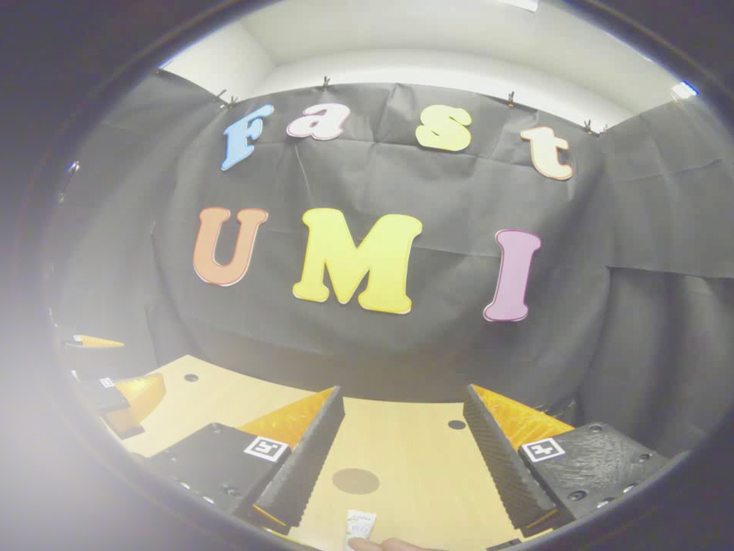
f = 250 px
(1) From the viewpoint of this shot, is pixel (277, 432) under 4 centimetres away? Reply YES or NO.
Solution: NO
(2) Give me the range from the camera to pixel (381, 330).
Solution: Roughly 73.7 centimetres
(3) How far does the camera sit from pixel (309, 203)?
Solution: Roughly 78.7 centimetres
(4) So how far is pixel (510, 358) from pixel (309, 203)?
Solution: Roughly 89.4 centimetres
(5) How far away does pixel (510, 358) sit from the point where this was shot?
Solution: Roughly 66.9 centimetres
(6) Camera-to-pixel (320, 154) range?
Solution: Roughly 77.5 centimetres
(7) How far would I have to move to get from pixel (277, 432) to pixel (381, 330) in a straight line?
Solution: Roughly 66.8 centimetres
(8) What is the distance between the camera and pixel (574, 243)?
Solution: Roughly 62.1 centimetres
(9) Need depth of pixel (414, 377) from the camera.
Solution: Roughly 72.4 centimetres
